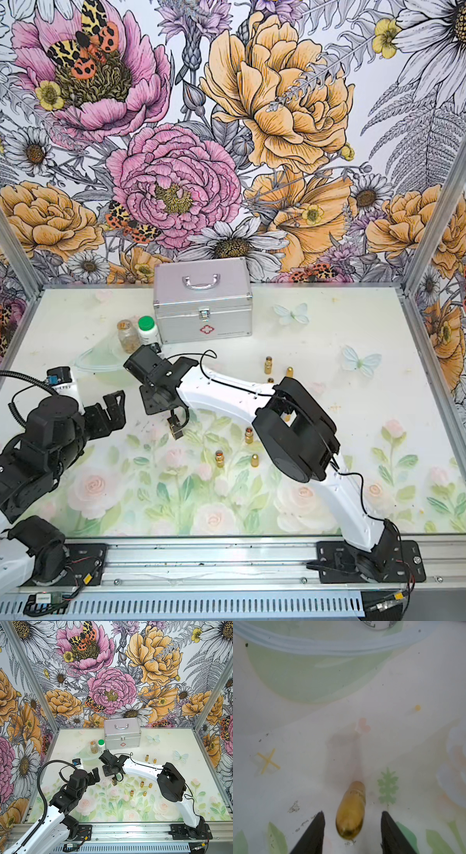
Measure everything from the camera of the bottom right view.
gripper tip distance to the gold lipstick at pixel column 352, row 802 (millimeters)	15
